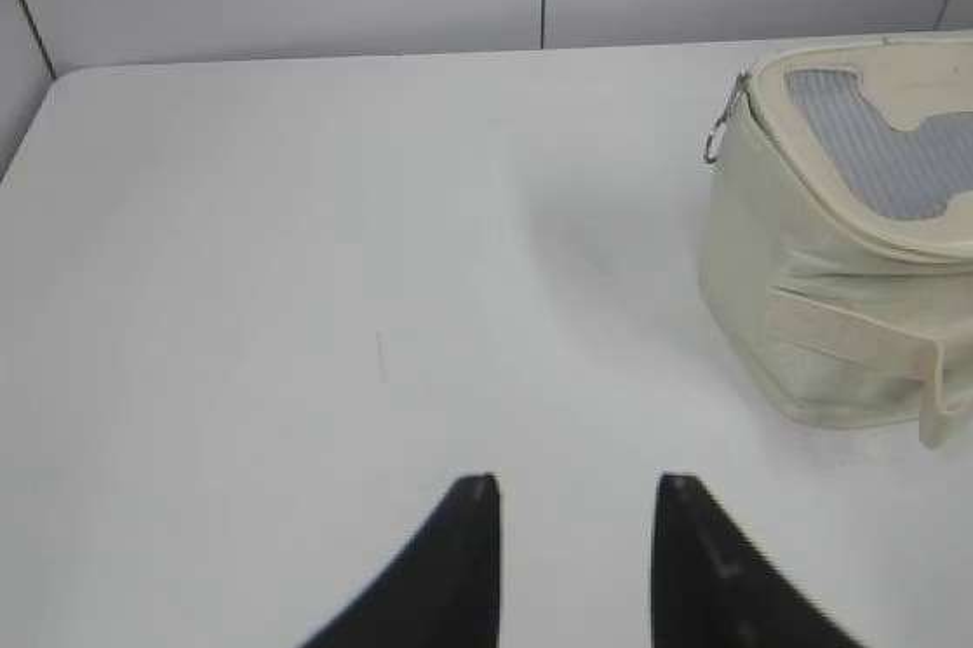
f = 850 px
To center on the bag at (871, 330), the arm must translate right.
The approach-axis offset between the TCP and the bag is 26.0 centimetres.
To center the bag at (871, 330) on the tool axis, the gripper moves 13.8 centimetres right and 7.7 centimetres down.
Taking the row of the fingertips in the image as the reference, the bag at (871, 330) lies above it.
